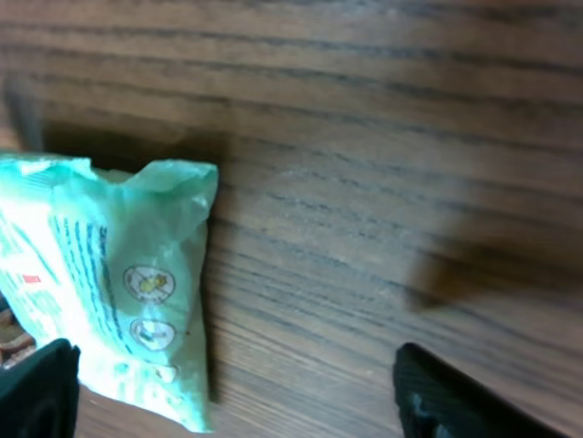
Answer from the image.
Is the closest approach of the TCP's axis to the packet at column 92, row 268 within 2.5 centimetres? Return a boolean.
false
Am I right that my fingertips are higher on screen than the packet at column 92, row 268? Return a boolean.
false
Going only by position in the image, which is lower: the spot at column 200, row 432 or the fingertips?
the spot at column 200, row 432
